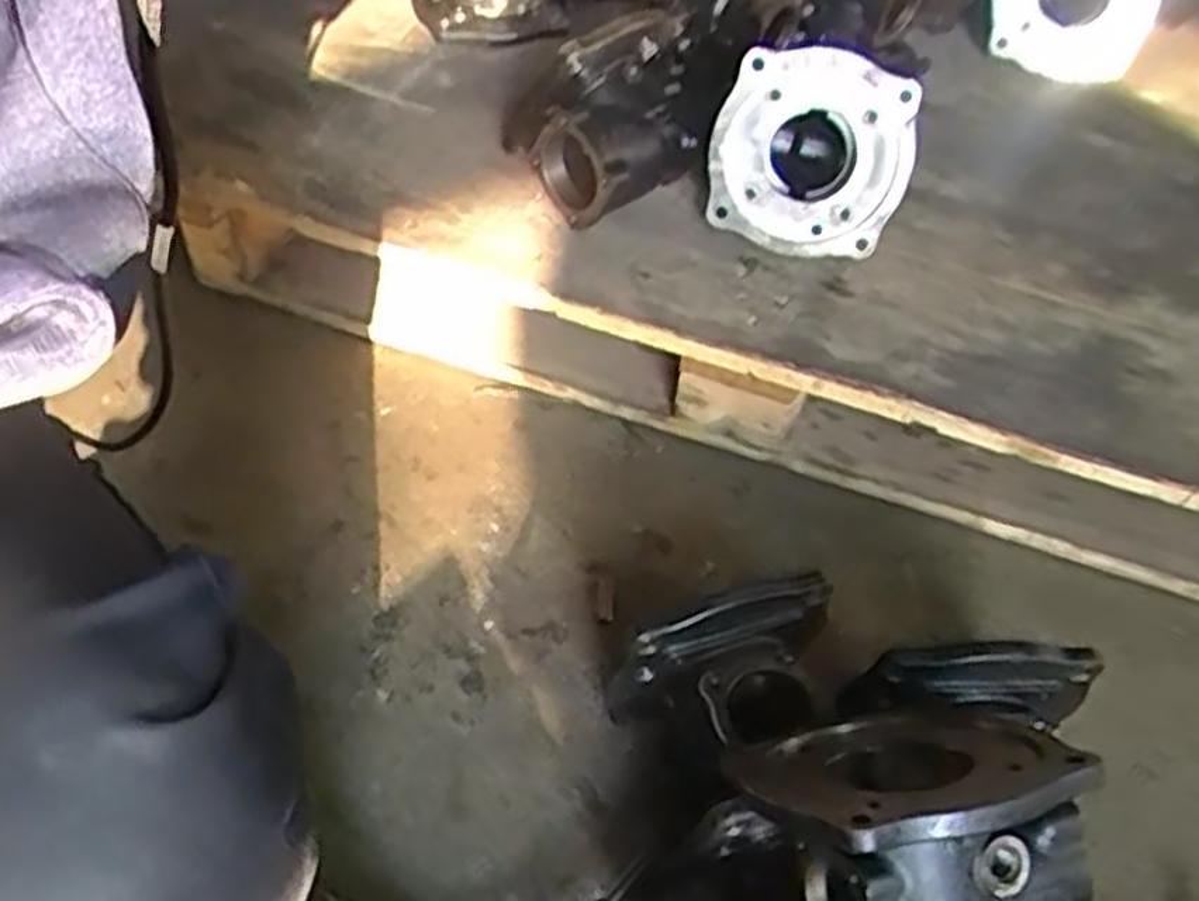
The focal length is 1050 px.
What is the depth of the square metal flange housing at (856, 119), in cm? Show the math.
Endpoints: (708, 152), (916, 152)
Real span ≈ 16.6 cm
Span in pixels = 916 − 708 = 208 px
Distance = focal length × real span / span in pixels = 1050 × 16.6 / 208 = 83.8 cm
